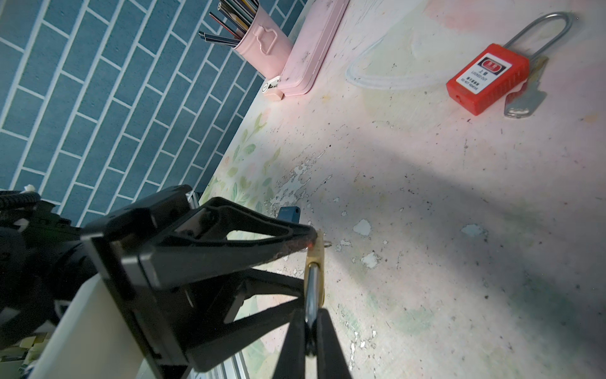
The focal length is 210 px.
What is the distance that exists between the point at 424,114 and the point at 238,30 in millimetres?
424

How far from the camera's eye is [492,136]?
0.621 ft

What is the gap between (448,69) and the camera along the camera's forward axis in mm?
236

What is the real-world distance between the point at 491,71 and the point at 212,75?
594mm

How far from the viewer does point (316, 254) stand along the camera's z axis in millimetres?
111

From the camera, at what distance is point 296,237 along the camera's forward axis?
0.381 ft

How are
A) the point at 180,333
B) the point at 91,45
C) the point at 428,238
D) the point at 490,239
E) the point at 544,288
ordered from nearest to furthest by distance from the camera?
the point at 180,333 → the point at 544,288 → the point at 490,239 → the point at 428,238 → the point at 91,45

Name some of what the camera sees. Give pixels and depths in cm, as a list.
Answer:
- red padlock (489, 82): 18.6 cm

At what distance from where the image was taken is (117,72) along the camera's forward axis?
0.470m

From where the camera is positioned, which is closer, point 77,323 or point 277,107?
point 77,323

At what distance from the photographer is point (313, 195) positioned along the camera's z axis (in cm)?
31.5

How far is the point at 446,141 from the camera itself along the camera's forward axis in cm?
21.5

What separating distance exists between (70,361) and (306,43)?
0.482 meters

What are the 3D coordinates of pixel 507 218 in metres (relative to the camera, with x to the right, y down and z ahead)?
(0.156, 0.014, 0.166)

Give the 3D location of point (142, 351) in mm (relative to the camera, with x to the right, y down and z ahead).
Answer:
(-92, 79, 117)

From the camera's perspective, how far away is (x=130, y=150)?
54.3 cm

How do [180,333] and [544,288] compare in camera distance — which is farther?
[544,288]

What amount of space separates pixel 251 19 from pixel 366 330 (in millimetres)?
495
